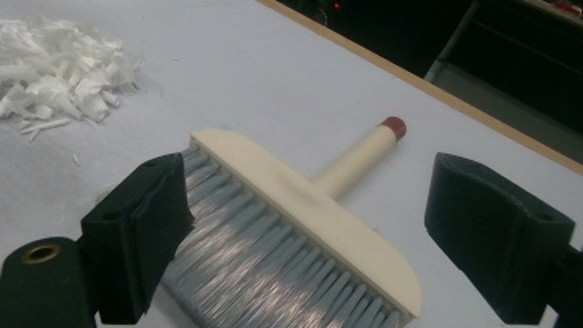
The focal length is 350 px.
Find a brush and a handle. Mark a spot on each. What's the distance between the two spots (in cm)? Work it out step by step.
Brush: at (289, 279), depth ≈ 17.5 cm
Handle: at (365, 152), depth ≈ 27.6 cm
Gap across the image ≈ 9.2 cm
Depth gap = 27.6 − 17.5 = 10.1 cm
Total distance = √(gap across the image² + depth gap²) = √(9.2² + 10.1²) = 13.7 cm
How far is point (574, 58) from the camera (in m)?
1.257
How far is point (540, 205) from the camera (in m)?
0.071
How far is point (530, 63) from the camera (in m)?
1.343
